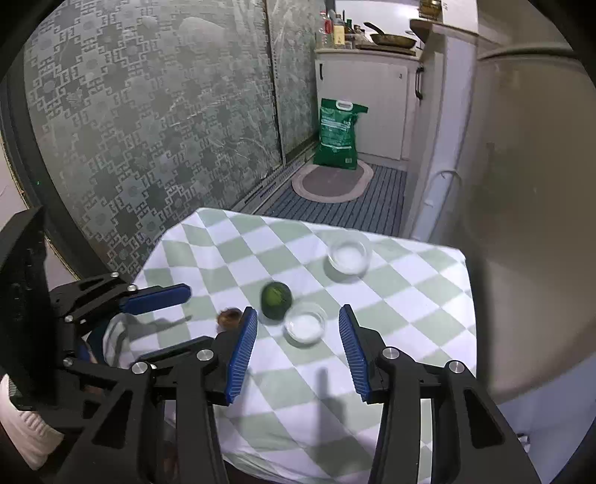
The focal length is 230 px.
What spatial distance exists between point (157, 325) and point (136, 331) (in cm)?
2.3

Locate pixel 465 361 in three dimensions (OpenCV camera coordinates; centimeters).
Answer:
(12.3, 8.0, 11.9)

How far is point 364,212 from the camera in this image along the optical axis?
993mm

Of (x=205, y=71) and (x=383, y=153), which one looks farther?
(x=383, y=153)

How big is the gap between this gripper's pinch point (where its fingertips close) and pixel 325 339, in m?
0.046

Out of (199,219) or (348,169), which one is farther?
(348,169)

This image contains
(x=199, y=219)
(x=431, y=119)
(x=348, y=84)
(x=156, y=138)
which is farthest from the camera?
(x=348, y=84)

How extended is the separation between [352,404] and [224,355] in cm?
9.4

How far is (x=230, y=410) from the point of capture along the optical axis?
0.116 meters

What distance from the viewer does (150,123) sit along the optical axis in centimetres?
42.1

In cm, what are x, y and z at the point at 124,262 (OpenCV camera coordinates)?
(-45.7, 3.0, 47.8)

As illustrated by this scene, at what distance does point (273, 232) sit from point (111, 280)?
166 millimetres

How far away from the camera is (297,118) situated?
115.1 centimetres

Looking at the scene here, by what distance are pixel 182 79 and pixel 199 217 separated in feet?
1.674

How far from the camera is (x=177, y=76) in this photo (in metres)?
0.420

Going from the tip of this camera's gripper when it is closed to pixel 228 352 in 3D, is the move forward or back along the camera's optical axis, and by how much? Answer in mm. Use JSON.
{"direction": "back", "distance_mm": 51}

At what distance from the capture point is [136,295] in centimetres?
14.0

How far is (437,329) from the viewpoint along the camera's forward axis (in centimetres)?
14.4

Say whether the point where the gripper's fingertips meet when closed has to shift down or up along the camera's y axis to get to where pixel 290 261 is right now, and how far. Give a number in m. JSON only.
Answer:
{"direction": "up", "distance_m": 0.027}

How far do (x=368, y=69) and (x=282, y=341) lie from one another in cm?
136.1

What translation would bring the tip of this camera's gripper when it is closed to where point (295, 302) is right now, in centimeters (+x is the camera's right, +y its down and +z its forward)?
(-0.3, 0.6, 5.5)

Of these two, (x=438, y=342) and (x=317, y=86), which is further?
(x=317, y=86)

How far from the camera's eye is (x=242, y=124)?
2.426 feet

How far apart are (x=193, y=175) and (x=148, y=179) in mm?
166

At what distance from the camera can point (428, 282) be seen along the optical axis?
175 mm

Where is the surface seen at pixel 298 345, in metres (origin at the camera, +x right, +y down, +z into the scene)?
(0.001, 0.069, 0.157)

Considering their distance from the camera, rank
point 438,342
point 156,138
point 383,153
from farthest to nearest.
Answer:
point 383,153
point 156,138
point 438,342
